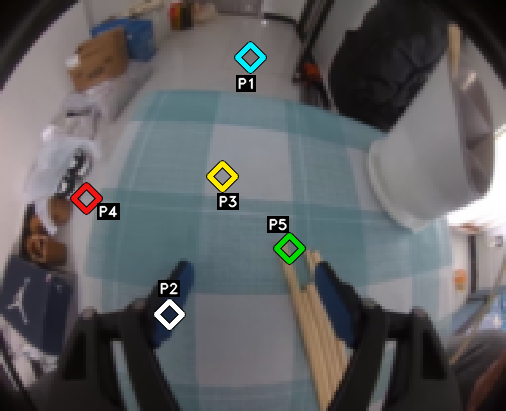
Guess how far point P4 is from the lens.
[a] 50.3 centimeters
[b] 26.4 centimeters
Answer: a
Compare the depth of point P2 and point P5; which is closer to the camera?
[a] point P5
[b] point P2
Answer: b
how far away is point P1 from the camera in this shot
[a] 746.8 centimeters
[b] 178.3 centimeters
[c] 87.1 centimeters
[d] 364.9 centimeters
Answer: c
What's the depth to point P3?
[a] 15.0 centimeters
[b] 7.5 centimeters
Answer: a
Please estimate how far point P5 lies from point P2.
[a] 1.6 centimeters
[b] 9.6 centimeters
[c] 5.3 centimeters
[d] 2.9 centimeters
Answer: b
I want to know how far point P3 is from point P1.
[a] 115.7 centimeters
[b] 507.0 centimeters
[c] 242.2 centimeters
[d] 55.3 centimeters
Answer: a
